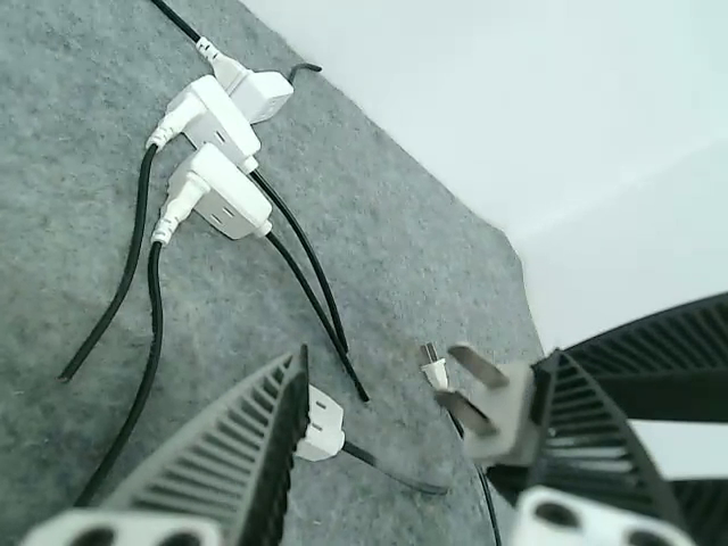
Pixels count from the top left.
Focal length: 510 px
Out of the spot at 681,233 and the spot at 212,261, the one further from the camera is the spot at 681,233.
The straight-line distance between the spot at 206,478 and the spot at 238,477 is 5 millimeters.
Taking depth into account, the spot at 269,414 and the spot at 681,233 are 720 millimeters apart.
